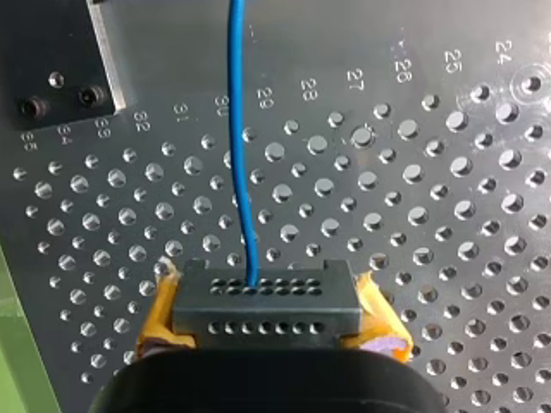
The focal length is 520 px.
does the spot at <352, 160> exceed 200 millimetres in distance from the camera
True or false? true
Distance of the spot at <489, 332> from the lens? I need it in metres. 0.254 metres
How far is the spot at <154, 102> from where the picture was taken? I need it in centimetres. 24.1 centimetres
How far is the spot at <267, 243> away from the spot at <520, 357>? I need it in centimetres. 13.7 centimetres
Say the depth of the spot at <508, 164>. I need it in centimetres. 23.0 centimetres
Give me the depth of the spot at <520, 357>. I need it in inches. 10.2 inches
